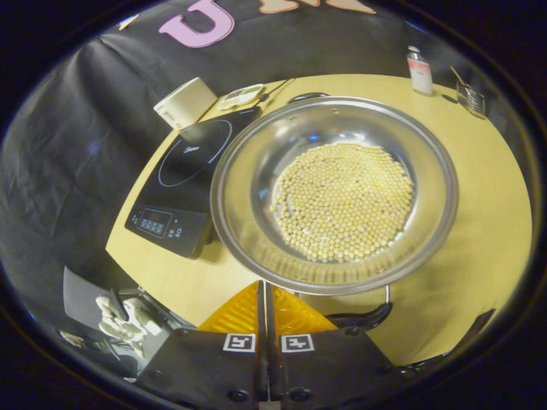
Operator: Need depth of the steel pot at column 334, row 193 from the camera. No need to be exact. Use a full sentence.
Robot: The camera's distance to the steel pot at column 334, row 193 comes out to 9 inches.
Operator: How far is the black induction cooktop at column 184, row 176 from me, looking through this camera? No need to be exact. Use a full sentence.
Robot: In this image, the depth of the black induction cooktop at column 184, row 176 is roughly 11 inches.
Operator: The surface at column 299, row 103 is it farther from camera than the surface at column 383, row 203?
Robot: Yes
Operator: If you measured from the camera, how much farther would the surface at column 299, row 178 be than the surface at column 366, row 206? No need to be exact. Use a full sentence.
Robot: Along the optical axis, the surface at column 299, row 178 is offset behind the surface at column 366, row 206 by 2 inches.
